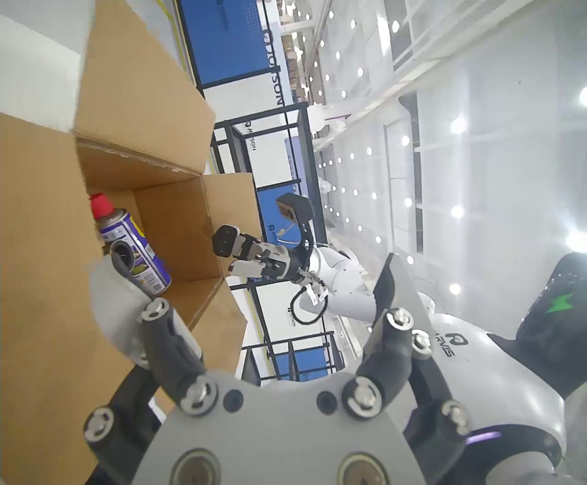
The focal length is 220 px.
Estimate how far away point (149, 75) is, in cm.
21.1
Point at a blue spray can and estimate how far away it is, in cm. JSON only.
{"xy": [121, 233], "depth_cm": 30.2}
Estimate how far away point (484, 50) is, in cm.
314.5
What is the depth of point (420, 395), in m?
0.07
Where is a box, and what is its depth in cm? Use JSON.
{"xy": [137, 143], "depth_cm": 22.5}
